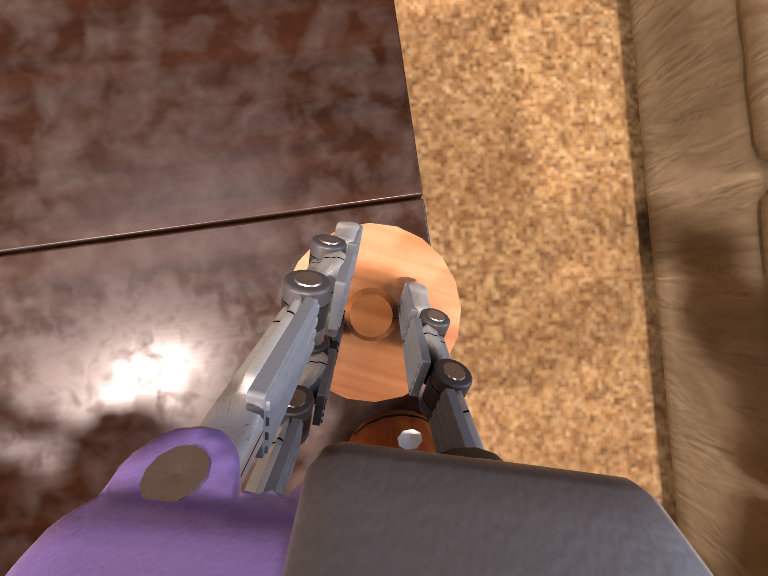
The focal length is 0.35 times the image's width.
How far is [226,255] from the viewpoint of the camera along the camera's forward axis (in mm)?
372

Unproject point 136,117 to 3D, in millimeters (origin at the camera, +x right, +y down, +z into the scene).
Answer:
(-317, -218, 373)

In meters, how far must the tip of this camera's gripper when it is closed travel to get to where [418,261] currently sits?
0.058

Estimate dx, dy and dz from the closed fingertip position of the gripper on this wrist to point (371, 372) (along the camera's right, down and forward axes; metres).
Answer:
(-0.004, 0.045, 0.039)

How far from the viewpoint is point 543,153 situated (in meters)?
0.863

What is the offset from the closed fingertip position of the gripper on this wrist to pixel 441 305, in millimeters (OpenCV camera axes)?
(43, 0, 42)

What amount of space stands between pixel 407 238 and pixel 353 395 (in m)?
0.111

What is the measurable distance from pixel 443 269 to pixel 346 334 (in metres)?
0.078

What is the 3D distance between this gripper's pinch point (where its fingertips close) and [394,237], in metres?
0.064

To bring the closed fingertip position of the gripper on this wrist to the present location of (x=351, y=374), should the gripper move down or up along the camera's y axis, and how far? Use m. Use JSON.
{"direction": "down", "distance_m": 0.046}

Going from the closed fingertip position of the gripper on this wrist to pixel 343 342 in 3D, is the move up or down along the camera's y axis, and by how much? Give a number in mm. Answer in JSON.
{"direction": "down", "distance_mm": 25}

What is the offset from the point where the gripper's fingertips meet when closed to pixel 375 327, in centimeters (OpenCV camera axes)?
(0.0, 1.1, 0.8)

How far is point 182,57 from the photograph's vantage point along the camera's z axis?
376mm

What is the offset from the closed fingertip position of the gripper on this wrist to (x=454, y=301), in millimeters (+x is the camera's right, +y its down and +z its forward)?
(52, -2, 43)

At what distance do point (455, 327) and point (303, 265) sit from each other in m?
0.110

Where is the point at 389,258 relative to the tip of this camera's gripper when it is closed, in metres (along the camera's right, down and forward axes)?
(0.008, -0.031, 0.041)

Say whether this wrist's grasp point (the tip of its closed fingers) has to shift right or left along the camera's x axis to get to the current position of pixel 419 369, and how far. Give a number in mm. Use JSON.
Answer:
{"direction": "right", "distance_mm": 18}

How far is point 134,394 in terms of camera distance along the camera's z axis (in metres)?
0.366

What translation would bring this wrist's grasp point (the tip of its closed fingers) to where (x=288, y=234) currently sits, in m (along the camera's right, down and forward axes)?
(-0.119, -0.080, 0.221)

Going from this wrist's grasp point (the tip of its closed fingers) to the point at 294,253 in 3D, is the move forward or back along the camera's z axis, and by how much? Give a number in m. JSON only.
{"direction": "forward", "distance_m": 0.221}
